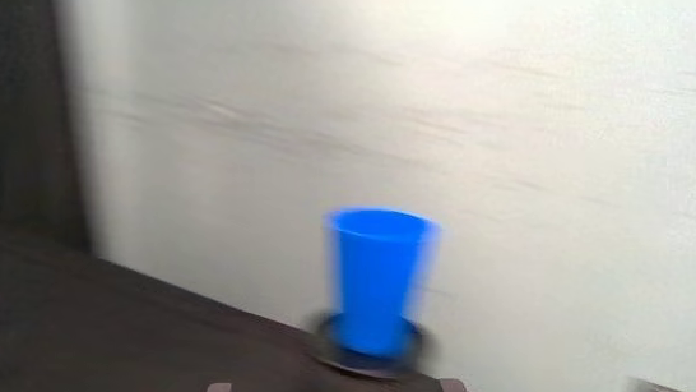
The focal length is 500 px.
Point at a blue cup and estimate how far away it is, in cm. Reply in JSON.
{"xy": [380, 244], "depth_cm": 28.5}
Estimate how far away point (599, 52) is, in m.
0.566
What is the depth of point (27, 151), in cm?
89.7
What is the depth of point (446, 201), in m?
0.700
